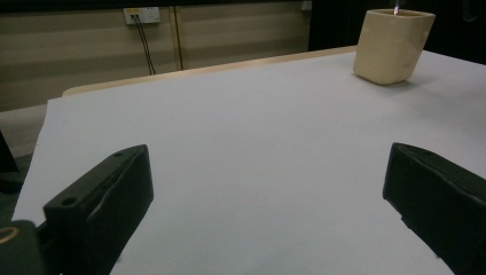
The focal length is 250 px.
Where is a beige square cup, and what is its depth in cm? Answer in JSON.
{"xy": [393, 36], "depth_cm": 37.8}
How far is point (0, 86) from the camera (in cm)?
115.9
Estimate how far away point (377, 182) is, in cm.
23.7
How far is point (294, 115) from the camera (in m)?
0.341
